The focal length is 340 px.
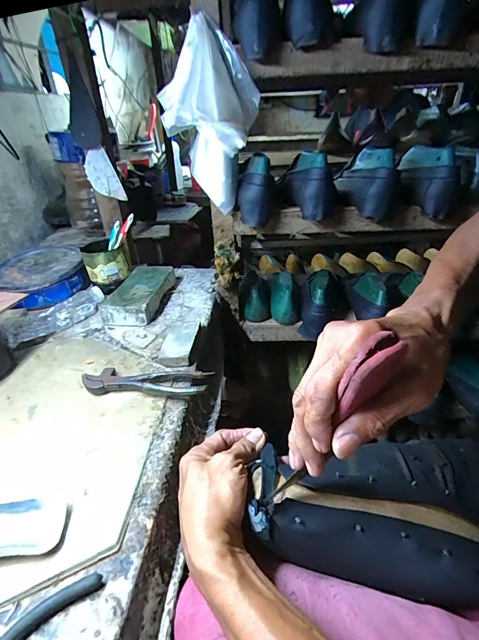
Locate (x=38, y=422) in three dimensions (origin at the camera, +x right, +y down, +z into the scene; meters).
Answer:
(-0.267, 0.136, 0.453)

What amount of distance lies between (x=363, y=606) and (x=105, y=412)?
351mm

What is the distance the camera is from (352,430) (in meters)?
0.23

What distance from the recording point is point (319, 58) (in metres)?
0.54

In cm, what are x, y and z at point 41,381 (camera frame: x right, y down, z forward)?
(-30.3, 9.4, 52.2)

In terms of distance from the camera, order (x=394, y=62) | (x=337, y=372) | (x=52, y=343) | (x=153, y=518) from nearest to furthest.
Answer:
1. (x=337, y=372)
2. (x=153, y=518)
3. (x=394, y=62)
4. (x=52, y=343)

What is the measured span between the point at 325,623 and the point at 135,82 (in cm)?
185.3

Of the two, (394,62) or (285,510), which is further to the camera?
(394,62)

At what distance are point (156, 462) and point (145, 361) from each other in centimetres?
19.0

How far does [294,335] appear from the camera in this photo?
2.593 ft

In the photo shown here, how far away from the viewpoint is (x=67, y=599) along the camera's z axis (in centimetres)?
27.5

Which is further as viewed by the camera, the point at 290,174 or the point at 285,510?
the point at 290,174

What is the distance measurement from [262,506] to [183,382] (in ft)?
0.78

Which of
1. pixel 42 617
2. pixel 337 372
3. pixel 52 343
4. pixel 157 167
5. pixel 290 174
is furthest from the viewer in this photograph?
pixel 157 167

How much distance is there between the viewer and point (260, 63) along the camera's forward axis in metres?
0.53

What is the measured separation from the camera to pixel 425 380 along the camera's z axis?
23.1cm

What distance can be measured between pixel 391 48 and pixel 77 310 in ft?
2.23

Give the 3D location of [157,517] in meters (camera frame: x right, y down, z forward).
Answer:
(-0.082, 0.199, 0.338)

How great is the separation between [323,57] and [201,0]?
0.640 ft

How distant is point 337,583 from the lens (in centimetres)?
28.7

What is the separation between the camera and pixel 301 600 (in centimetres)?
26.8

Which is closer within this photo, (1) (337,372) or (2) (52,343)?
(1) (337,372)

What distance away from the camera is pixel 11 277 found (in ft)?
2.36
